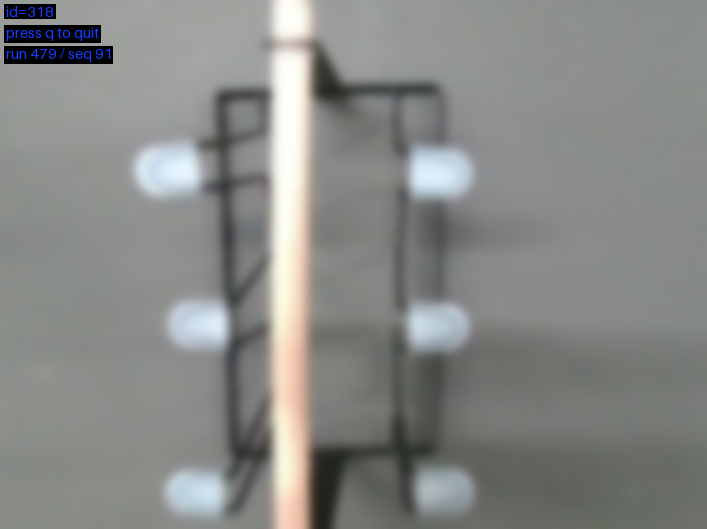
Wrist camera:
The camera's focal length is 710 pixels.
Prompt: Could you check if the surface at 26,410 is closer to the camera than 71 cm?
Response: yes

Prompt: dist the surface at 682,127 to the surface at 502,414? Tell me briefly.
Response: 20.5 cm or so.

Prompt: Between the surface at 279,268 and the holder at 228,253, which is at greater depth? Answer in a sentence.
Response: The holder at 228,253 sits farther back.

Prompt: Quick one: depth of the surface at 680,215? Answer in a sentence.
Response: It's about 43.0 cm away.

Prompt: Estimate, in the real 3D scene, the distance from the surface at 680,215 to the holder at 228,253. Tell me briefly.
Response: Best guess: 27.8 cm.

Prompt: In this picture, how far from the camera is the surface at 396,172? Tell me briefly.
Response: Approximately 43.6 cm.

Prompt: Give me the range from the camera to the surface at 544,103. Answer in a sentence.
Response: The camera is 42.7 cm from the surface at 544,103.

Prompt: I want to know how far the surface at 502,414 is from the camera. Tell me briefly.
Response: Estimated at 44.8 cm.

